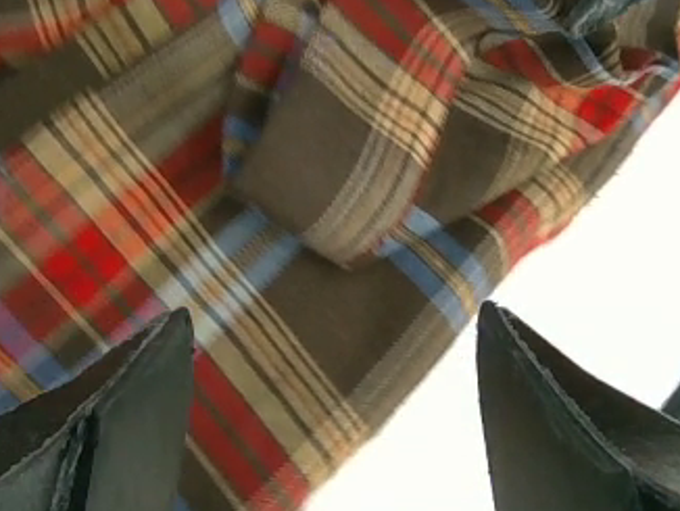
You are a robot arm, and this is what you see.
What depth would a depth sensor at the camera report for pixel (514, 17)? Report lengths in inches. A rough figure will do. Tell me briefly.

About 10 inches from the camera.

How far away from the viewer does pixel (372, 482) sit? Report lengths in inches. A rough figure will do. Tell me briefly.

About 12 inches from the camera.

What is the distance between the camera and pixel (557, 401)? Report lengths in inches. A rough figure will do. Tell me briefly.

Roughly 4 inches from the viewpoint.

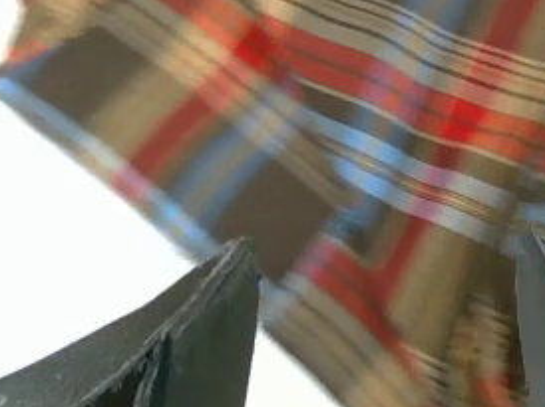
What depth would a depth sensor at the camera report for pixel (470, 328)? Report lengths in inches. A rough figure will do. Tell me briefly.

About 10 inches from the camera.

How far away from the viewer does pixel (494, 96) sit? Report lengths in inches. A rough figure will do. Tell me briefly.

About 11 inches from the camera.

What is the distance between the camera and pixel (144, 221)? Report lengths in inches. A rough figure will do. Tell me briefly.

Roughly 14 inches from the viewpoint.

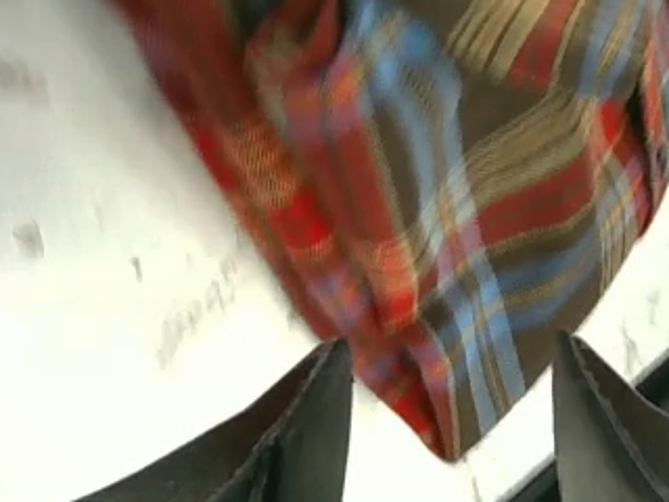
What depth would a depth sensor at the camera report for pixel (143, 444)? Report lengths in inches. A rough figure will do. Tell me briefly.

About 9 inches from the camera.

How far away from the viewer does pixel (126, 341) sit? Report lengths in inches. A rough figure will do. Tell me briefly.

About 8 inches from the camera.

What is the distance between the camera and pixel (598, 97)? Report lengths in inches. A rough figure will do. Tell me briefly.

Roughly 9 inches from the viewpoint.

